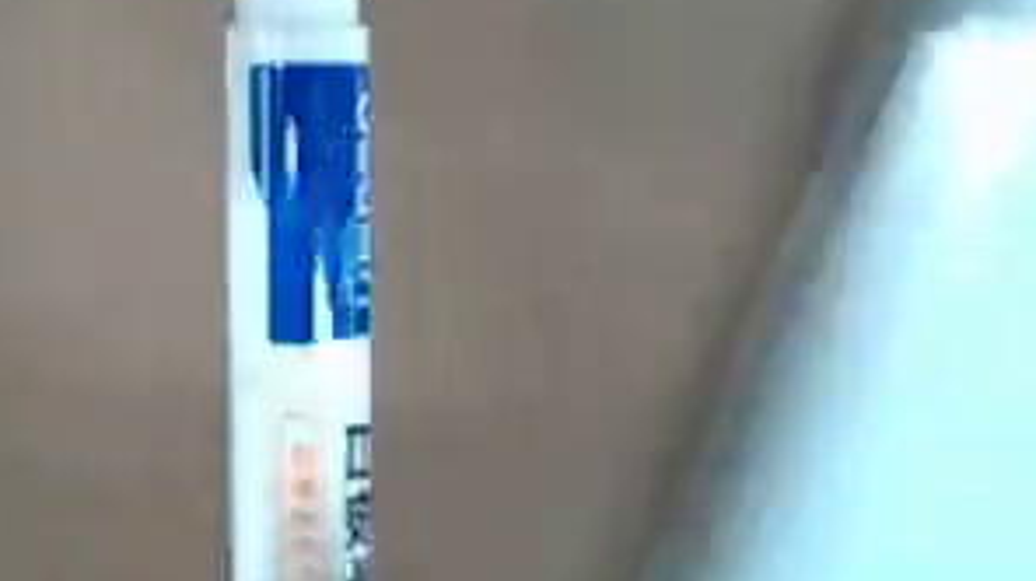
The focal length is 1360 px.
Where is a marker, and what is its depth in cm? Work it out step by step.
Position in the image: (299, 246)
Edge pixels: (232, 402), (369, 402)
Apparent size = 369 - 232 = 137 px
Real size ≈ 1.4 cm
Depth = focal length × real size / apparent size = 1360 × 1.4 / 137 = 13.9 cm
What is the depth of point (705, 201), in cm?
24.9
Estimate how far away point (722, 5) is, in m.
0.237
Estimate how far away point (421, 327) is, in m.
0.249
